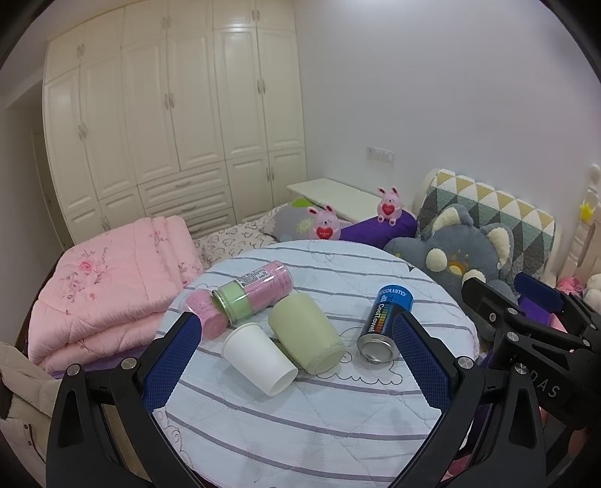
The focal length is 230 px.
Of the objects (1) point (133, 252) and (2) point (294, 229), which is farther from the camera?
(2) point (294, 229)

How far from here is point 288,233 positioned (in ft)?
4.418

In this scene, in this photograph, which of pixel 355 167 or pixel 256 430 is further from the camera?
pixel 355 167

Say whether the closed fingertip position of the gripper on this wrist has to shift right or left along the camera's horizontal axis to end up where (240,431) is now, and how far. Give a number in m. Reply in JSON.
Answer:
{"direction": "left", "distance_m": 0.067}

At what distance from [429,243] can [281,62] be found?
6.396 ft

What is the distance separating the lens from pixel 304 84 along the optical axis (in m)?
1.737

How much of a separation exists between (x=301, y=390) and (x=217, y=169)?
1911 mm

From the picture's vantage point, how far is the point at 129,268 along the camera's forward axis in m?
0.832

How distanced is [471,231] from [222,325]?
34.38 inches

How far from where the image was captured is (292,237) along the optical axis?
4.286 ft

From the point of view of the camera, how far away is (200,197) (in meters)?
1.856

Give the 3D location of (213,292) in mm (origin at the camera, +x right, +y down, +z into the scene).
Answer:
(-136, 76, 362)

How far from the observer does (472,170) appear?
83.7 cm

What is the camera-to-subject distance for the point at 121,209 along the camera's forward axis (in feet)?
5.009

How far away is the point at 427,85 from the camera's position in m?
0.849

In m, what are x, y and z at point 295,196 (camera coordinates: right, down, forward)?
(-0.002, -0.400, 1.810)

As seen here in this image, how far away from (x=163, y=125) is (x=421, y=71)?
5.974 ft

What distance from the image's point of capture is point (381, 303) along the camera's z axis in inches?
12.60

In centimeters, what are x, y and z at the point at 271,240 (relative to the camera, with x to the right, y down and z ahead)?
(-15.2, -4.2, 146.8)

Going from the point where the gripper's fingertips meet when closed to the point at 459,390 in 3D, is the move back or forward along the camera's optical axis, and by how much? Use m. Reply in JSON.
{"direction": "back", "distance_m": 0.081}

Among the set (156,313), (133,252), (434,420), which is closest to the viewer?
(434,420)

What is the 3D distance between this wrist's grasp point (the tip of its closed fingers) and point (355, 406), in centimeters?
21.3

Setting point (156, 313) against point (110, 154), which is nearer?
point (156, 313)

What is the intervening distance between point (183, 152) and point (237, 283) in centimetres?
170.5

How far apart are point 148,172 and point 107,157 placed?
1.342 ft

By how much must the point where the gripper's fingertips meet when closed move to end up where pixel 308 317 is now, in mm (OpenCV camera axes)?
(18, 60, 173)

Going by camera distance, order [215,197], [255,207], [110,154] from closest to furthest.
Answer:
1. [110,154]
2. [215,197]
3. [255,207]
